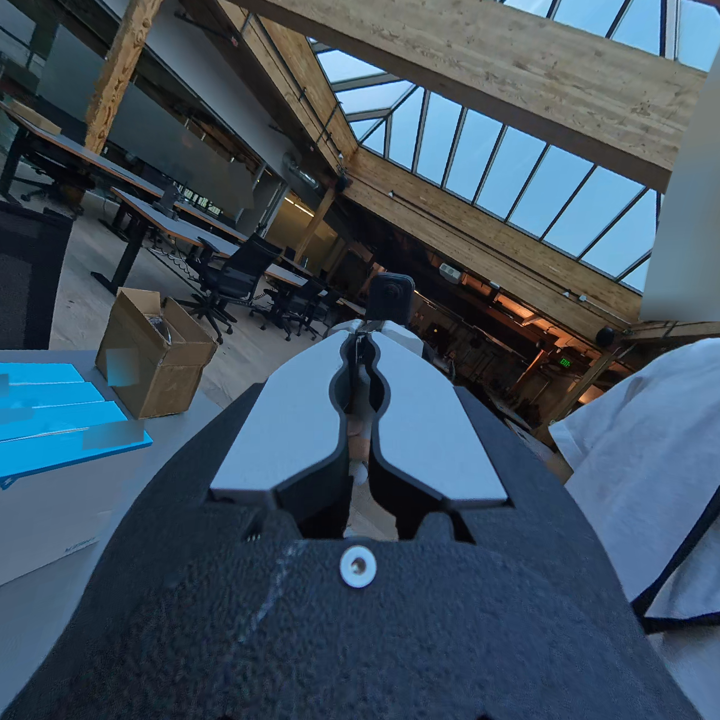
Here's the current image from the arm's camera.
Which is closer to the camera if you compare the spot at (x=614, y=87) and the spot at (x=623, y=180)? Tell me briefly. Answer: It looks like the spot at (x=614, y=87) is nearer.
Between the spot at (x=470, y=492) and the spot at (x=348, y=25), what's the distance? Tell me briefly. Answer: They're about 3.80 m apart.
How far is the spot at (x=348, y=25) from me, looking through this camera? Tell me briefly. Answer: 2.56 m.
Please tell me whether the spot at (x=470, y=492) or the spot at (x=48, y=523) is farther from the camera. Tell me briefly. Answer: The spot at (x=48, y=523), by depth.
